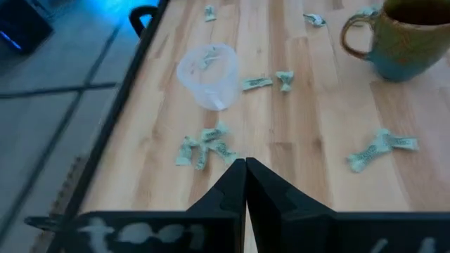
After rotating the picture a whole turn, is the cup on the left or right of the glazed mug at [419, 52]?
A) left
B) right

A

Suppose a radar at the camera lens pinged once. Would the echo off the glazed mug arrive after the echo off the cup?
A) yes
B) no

B

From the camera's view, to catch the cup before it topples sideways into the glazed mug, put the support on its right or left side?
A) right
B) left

A

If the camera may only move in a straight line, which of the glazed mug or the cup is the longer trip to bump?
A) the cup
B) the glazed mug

A

